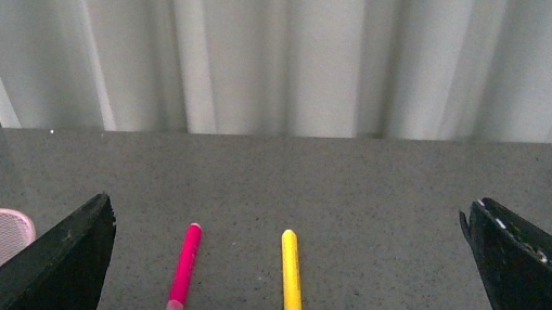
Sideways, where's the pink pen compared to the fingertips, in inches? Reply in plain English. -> The lateral offset of the pink pen from the gripper fingertips is 2.8 inches to the left.
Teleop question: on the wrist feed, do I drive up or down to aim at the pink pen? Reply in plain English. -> Going by the hand-eye camera, the hand must shift toward the pink pen down.
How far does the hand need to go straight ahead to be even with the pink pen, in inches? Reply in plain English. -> Along the tool axis, the pink pen sits beyond the tool tip by 8.7 inches.
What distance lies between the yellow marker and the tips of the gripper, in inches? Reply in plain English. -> The distance from the fingertips to the yellow marker is 14.1 inches.
